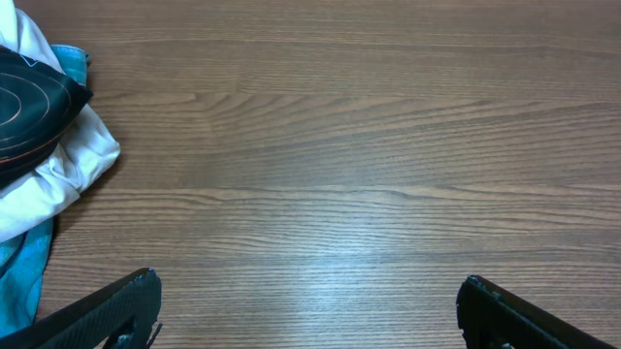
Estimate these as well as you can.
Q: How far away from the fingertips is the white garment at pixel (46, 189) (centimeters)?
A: 26.5
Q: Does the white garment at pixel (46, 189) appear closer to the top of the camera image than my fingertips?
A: yes
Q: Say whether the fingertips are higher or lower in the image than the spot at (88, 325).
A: higher
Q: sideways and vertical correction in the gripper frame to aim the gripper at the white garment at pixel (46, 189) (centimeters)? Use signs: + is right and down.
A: [-21.3, 4.9]
